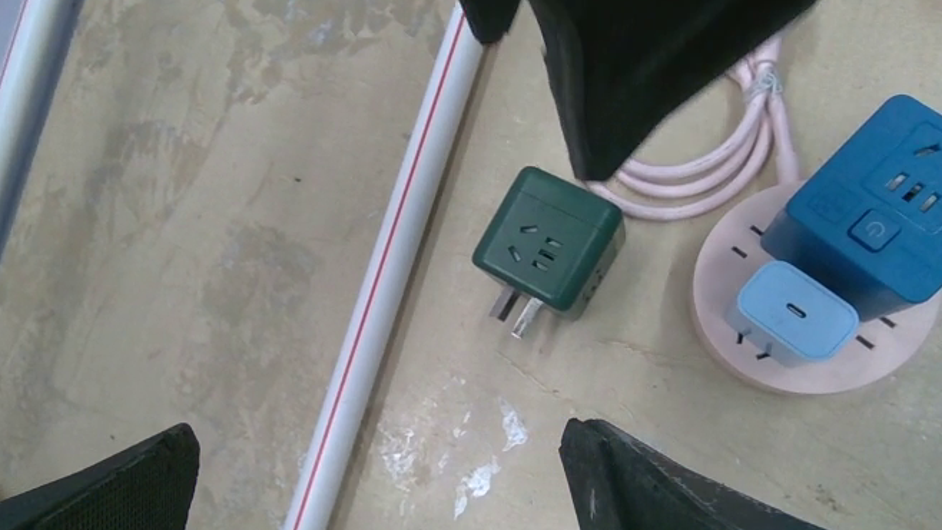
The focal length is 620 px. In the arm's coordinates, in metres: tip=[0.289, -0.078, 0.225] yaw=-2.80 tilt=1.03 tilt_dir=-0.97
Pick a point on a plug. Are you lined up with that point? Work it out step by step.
Plug: pixel (909, 199)
Where the gripper would land if it went straight down: (555, 425)
Error right in the image ≈ 0.147 m
Error up in the image ≈ 0.083 m
Image right, in the arm's axes = (cos(yaw), sin(yaw)) = (cos(-2.80), sin(-2.80)) = (-0.942, -0.335)
Image up, in the arm's axes = (-sin(yaw), cos(yaw)) = (0.335, -0.942)
Move = error right × image right + error up × image up = 0.147 × (-0.942, -0.335) + 0.083 × (0.335, -0.942) = (-0.111, -0.127) m
Target = tip + move = (0.289, -0.078) + (-0.111, -0.127) = (0.178, -0.205) m
Distance to move = √((-0.111)² + (-0.127)²) = 0.169 m
Lined up (within 0.02 m)? 0.169 ≥ 0.02, so no
